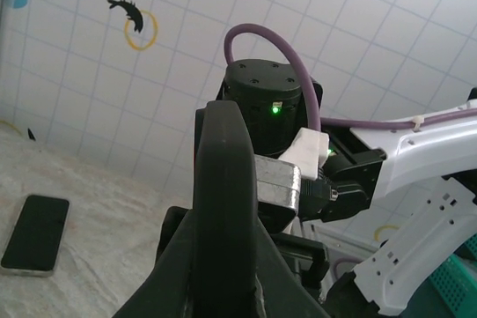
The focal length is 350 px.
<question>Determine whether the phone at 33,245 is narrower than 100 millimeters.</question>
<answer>yes</answer>
